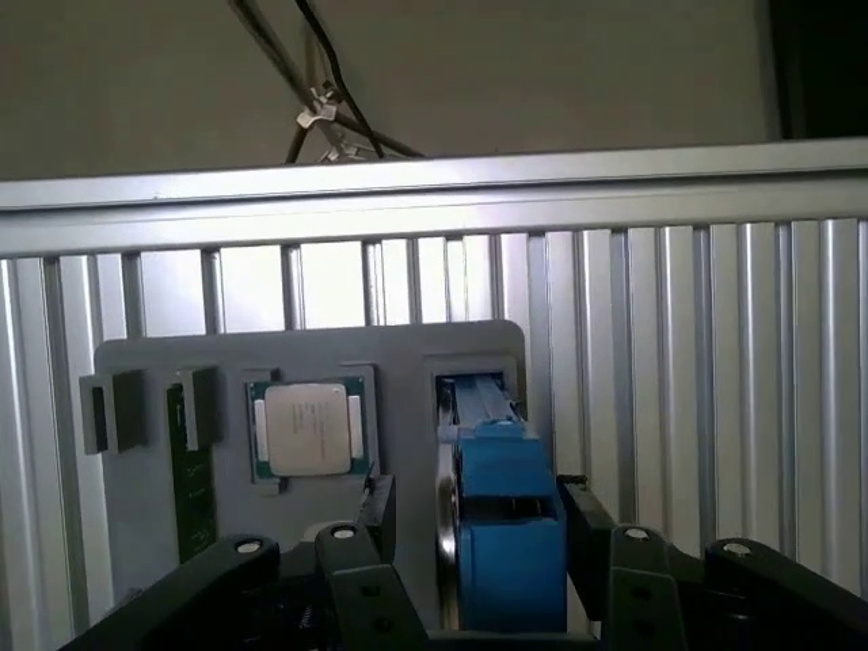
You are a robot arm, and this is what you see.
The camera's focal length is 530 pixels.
**Question:** How wide should I open the fingers to get around the small white-topped chip at x=305, y=414? Report lengths in centimeters.
**Answer:** 3.7cm

**Question:** From the camera, how far is the small white-topped chip at x=305, y=414? Report lengths in centimeters.
**Answer:** 24.0cm

